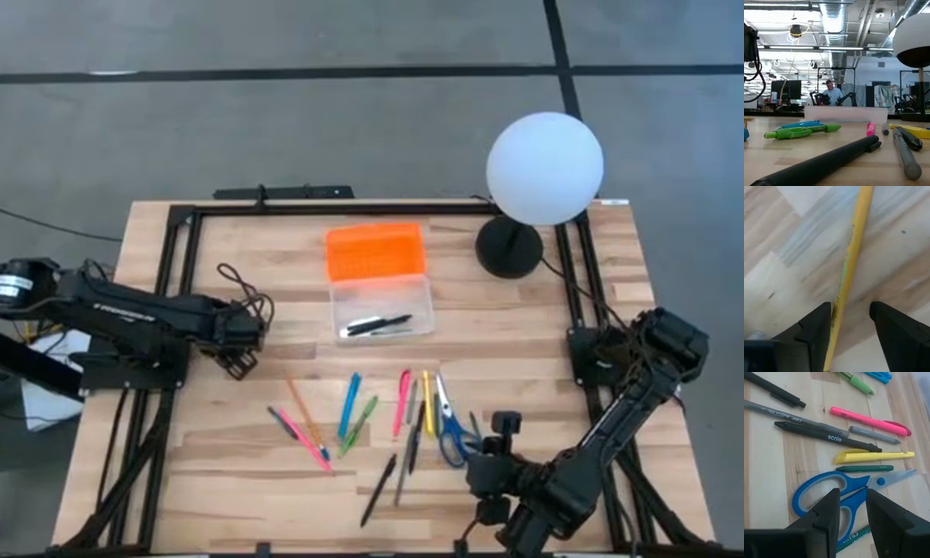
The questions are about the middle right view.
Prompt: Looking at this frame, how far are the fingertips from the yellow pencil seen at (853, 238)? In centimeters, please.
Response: 4.8

